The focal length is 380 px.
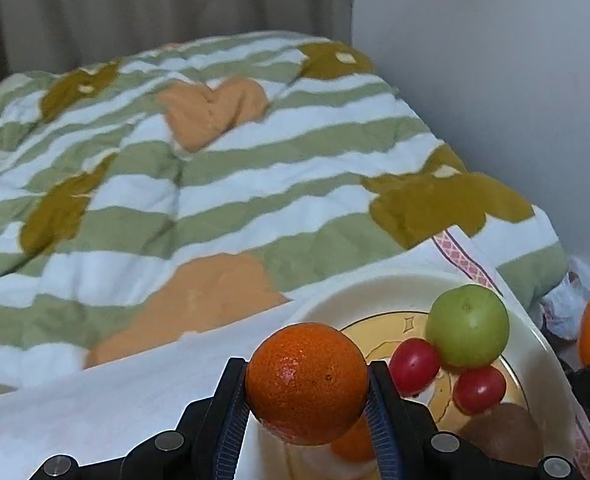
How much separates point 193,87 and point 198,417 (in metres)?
0.75

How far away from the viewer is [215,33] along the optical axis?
1.11 meters

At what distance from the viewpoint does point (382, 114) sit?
70.5cm

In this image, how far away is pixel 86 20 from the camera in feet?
2.95

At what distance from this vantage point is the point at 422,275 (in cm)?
23.9

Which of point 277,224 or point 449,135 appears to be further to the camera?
point 449,135

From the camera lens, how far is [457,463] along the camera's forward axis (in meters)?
0.06

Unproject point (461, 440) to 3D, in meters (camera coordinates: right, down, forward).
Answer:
(0.036, 0.043, 0.070)

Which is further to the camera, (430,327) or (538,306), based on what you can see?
(538,306)

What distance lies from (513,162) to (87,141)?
2.826 ft

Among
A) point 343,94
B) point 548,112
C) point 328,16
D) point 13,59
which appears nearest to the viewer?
point 548,112

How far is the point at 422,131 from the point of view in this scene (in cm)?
67.6

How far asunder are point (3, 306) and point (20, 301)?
0.109 ft

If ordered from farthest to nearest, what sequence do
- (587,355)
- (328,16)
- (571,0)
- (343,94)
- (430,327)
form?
(328,16) → (343,94) → (571,0) → (430,327) → (587,355)

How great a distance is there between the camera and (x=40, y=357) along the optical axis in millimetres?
363

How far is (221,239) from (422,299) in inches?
13.17

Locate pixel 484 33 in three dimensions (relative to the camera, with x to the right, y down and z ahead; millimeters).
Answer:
(384, -440, 643)

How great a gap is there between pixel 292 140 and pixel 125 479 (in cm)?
65.9

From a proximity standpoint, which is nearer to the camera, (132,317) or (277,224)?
(132,317)

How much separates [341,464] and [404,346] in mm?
78

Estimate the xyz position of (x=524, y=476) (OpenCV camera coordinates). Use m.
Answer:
(0.050, 0.050, 0.060)

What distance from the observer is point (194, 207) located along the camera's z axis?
58.4 cm

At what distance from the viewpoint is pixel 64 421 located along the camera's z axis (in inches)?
7.93
